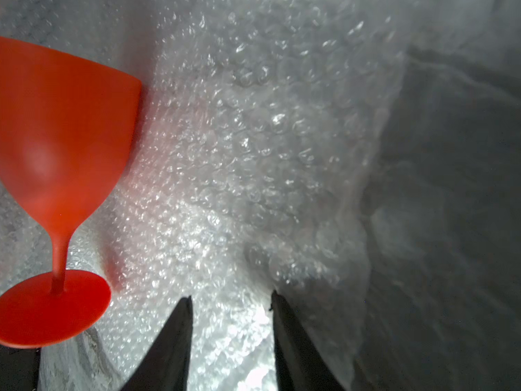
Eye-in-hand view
The bubble wrap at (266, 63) lies roughly 10 cm from the fingertips.
